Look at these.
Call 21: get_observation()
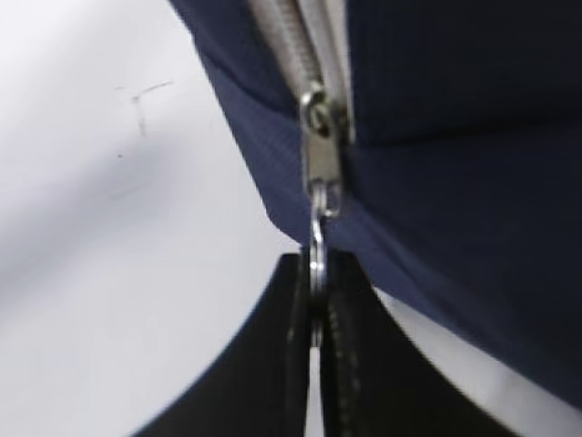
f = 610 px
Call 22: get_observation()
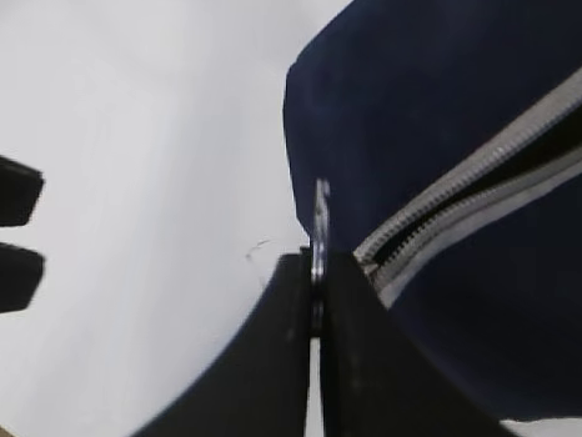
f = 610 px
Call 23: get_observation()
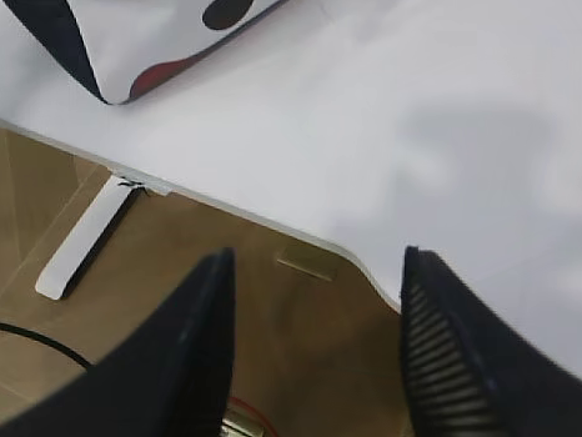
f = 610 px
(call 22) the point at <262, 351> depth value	8.4 centimeters.
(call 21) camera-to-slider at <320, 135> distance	10.6 centimeters.
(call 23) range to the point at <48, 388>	121.4 centimeters.
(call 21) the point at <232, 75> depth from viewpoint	11.0 centimeters.
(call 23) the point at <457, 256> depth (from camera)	40.7 centimeters.
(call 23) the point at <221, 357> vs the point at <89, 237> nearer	The point at <221, 357>.
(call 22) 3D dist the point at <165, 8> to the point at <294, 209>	21.2 centimeters.
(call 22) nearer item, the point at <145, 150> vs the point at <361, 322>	The point at <361, 322>.
